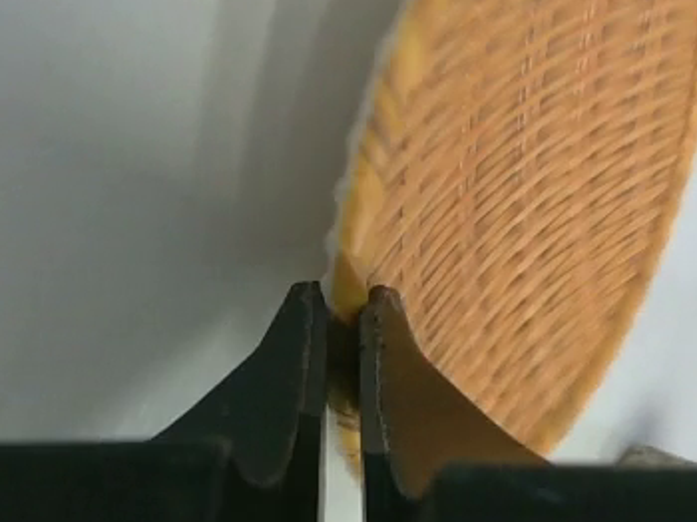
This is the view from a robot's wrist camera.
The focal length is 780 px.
> Give me the range from the camera to the point at <257, 112>. In meters, please.
0.140
> From the point at <44, 341>, how far is the point at <375, 234> in meters?
0.058
> Order the point at <580, 341> and the point at <64, 220> by distance to the camera: which is closest?
point at <64, 220>
> The point at <375, 234> or the point at <44, 341>, which one's closer?
point at <44, 341>
